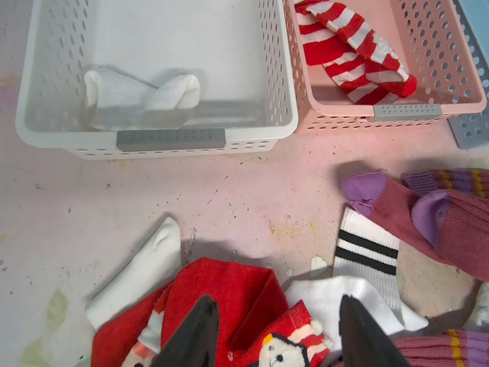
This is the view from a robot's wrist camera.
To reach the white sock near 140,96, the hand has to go left.
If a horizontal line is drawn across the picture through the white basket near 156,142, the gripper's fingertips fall below it.
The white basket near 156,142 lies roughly 15.4 cm from the fingertips.
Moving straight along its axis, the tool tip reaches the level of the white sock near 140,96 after 20.9 cm.
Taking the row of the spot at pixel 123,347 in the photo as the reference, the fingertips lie above it.
